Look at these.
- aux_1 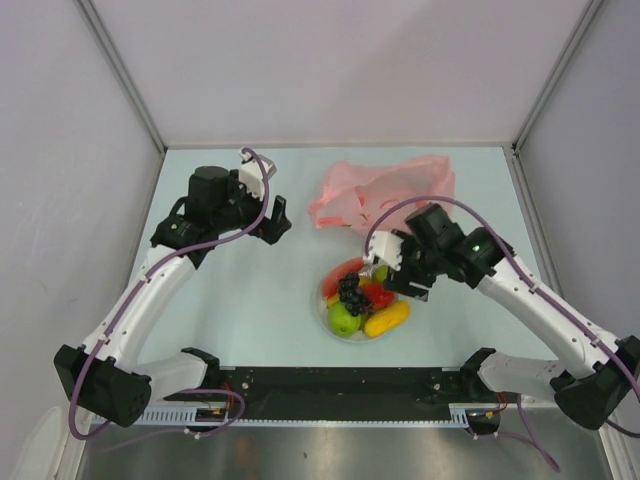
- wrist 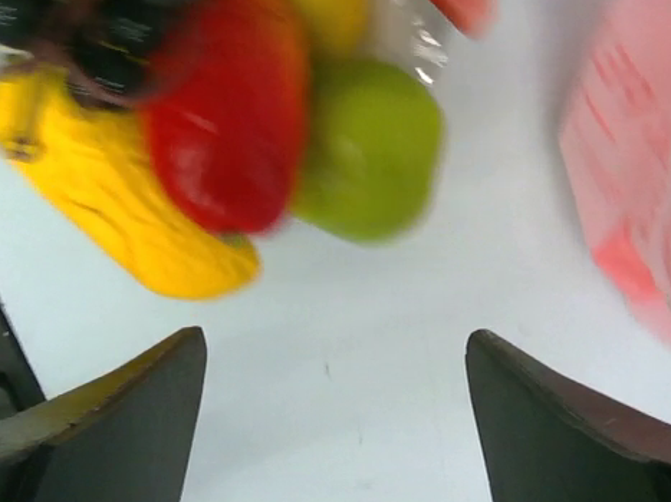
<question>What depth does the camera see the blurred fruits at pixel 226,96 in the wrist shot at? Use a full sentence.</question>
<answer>The blurred fruits at pixel 226,96 in the wrist shot sits 18.2 centimeters from the camera.</answer>
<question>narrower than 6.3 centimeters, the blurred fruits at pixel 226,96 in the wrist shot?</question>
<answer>Yep</answer>
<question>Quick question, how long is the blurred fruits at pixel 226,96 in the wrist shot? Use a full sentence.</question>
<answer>The object referred to as the blurred fruits at pixel 226,96 in the wrist shot is roughly 7.9 centimeters long.</answer>
